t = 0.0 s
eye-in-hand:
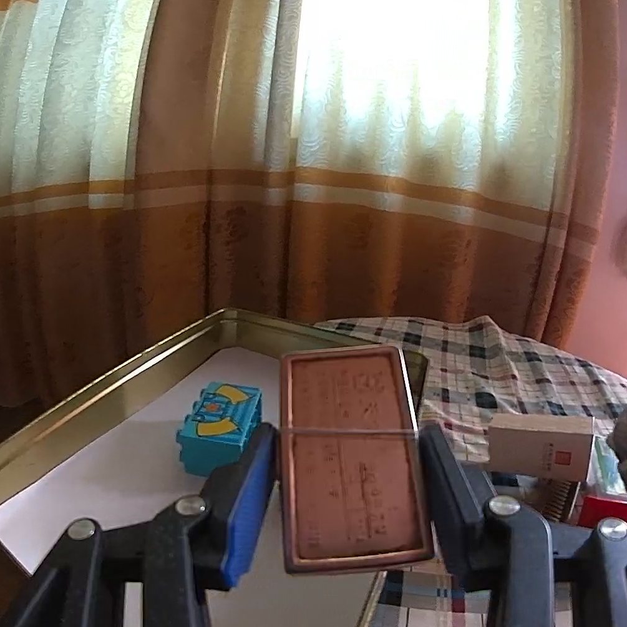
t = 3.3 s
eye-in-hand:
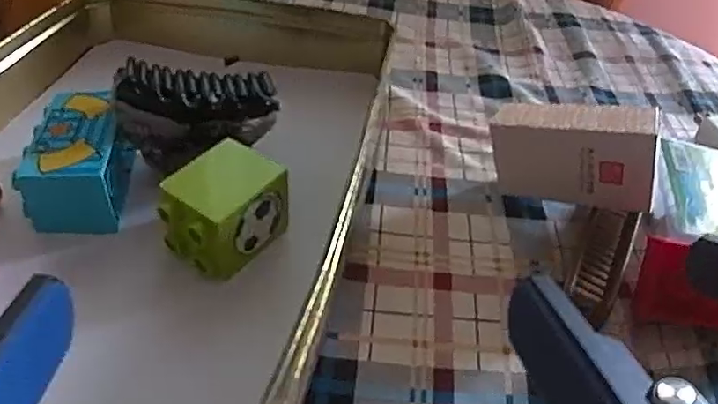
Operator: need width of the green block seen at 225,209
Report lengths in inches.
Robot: 2.0 inches
